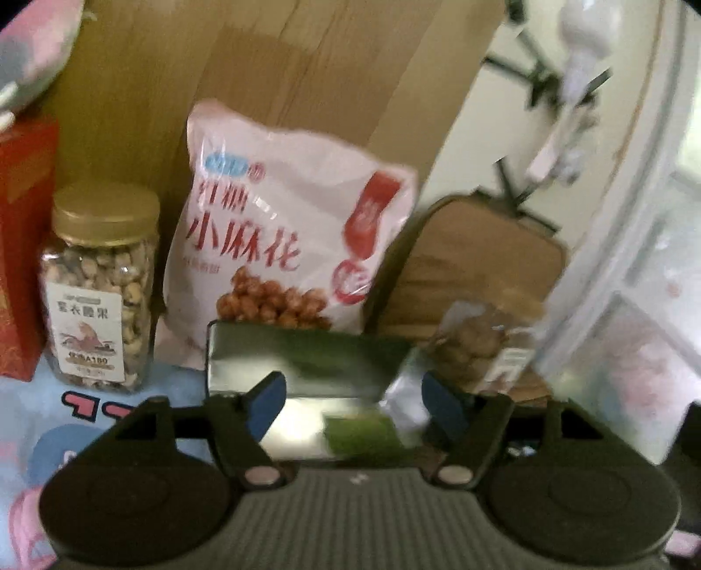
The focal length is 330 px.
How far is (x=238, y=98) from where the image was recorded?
225 millimetres

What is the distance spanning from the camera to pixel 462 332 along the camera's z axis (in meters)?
0.34

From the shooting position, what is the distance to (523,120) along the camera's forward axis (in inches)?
13.16

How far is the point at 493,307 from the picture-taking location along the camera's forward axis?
301mm

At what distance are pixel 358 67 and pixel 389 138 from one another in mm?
81

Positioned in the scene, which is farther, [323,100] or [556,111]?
[556,111]

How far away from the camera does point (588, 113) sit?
11.52 inches

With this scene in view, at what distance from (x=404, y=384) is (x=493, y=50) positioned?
1.282 ft

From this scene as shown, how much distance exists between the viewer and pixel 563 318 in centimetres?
54.6

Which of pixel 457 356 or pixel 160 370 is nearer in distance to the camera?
pixel 160 370

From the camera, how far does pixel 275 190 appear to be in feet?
0.79

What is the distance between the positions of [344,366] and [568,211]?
1.525ft

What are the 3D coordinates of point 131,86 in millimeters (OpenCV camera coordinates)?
(-191, -180, 177)

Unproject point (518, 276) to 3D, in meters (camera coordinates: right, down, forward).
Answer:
(0.251, -0.040, 0.469)

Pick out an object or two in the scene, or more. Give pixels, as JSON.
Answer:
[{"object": "green packet", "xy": [364, 432]}, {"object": "tin", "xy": [307, 364]}]

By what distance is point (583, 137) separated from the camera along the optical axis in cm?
32.0

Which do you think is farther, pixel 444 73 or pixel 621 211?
pixel 621 211

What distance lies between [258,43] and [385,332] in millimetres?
366
